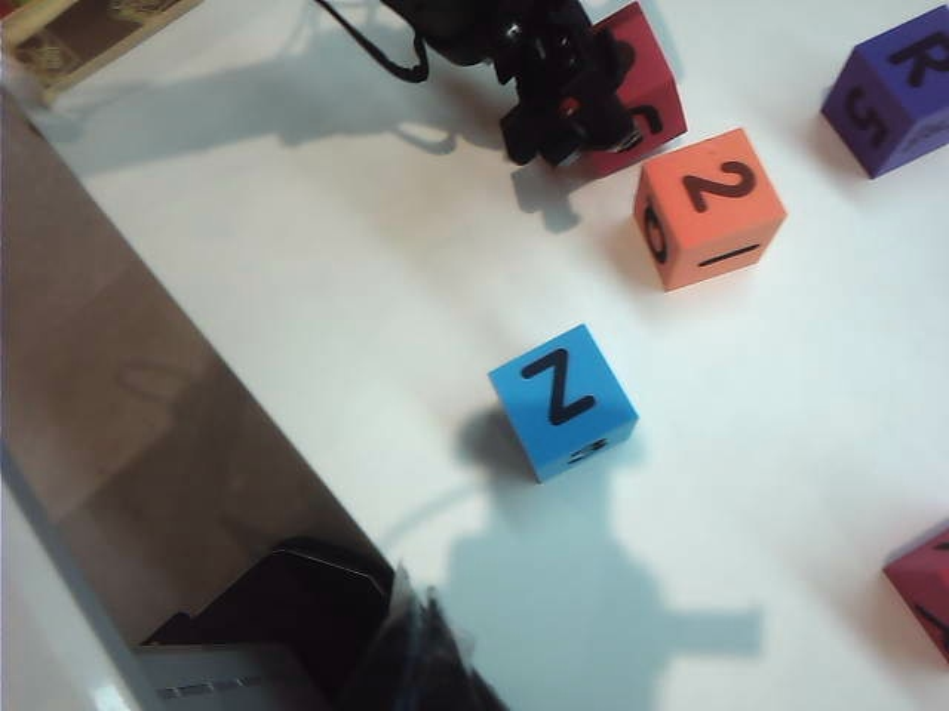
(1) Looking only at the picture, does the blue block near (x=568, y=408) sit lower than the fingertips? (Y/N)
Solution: N.
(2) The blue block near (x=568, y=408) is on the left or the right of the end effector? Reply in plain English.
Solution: Right.
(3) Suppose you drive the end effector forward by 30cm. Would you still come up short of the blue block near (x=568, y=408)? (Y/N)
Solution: N.
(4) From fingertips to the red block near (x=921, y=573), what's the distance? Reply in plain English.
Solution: About 26.4cm.
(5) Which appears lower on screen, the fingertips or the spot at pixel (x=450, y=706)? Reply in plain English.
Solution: The spot at pixel (x=450, y=706) is lower in the image.
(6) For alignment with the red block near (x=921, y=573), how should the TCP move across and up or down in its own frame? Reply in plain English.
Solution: Aligning the claw with the red block near (x=921, y=573) in the gripper frame takes 18.4cm to the right and 13.8cm down.
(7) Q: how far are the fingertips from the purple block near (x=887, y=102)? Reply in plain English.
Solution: I estimate 34.5cm.
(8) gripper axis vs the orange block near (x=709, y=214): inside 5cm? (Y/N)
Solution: N.
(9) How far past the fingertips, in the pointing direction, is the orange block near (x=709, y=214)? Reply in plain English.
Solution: 23.9cm from the fingertips.
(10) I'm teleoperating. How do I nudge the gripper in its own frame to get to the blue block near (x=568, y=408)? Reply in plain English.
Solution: The TCP reaches the blue block near (x=568, y=408) after a tool-frame translation of 4.3cm to the right, 9.2cm down and 17.7cm forward.
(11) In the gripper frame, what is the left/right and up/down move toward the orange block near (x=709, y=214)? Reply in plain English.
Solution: It's 10.8cm to the right and 2.6cm down in the gripper's frame.
